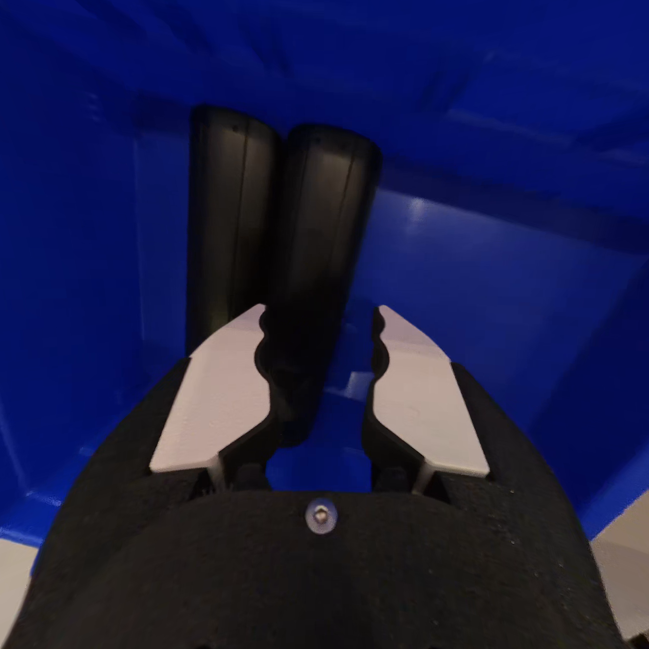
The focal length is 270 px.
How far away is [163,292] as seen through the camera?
16.6 centimetres

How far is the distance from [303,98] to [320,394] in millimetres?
131

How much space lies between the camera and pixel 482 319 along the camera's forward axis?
0.154 metres

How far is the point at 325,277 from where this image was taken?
12.2 centimetres

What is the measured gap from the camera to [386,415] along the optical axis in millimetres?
73

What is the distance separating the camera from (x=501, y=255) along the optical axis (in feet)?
0.457

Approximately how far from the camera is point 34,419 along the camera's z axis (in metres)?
0.122

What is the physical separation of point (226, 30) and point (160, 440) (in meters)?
0.101

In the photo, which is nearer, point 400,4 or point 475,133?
point 400,4

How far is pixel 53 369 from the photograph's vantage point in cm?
12.5

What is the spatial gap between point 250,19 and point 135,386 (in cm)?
19.4

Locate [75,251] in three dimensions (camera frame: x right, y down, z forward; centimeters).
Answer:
(-11.0, -3.2, 12.1)

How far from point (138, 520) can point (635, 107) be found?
0.133m

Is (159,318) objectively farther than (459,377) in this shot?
Yes

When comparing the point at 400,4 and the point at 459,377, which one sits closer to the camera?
the point at 400,4

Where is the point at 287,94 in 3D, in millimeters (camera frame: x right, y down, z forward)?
(-12, -74, 88)

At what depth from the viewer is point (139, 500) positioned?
5.4 centimetres

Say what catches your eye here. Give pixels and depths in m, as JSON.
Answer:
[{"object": "blue bin", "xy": [491, 281], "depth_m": 0.145}]
